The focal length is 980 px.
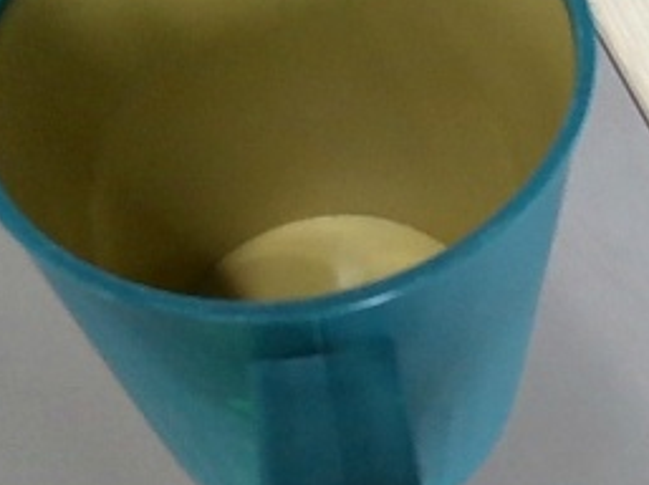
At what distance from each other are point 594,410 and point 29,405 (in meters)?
0.279

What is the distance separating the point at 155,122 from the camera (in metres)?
0.180

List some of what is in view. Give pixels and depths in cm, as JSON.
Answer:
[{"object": "cup", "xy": [276, 150], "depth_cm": 19.9}]

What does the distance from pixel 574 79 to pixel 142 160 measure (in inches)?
3.42

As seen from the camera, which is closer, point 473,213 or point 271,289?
point 473,213

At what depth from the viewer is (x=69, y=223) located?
162 mm

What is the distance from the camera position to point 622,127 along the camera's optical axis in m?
0.440

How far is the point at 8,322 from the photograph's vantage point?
46.6cm

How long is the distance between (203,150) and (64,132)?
0.115 ft

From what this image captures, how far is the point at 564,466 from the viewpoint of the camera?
0.502 metres

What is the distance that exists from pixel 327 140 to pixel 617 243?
299 mm

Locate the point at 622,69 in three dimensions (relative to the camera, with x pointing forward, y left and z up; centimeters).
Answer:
(41.8, -13.1, 7.6)

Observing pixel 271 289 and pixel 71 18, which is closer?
pixel 71 18

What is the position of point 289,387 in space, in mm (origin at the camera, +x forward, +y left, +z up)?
(114, 4, -17)

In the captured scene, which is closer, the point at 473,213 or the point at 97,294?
the point at 97,294

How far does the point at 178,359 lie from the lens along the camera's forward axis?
0.401ft

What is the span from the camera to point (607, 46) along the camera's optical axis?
0.419m

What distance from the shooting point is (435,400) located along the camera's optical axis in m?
0.139
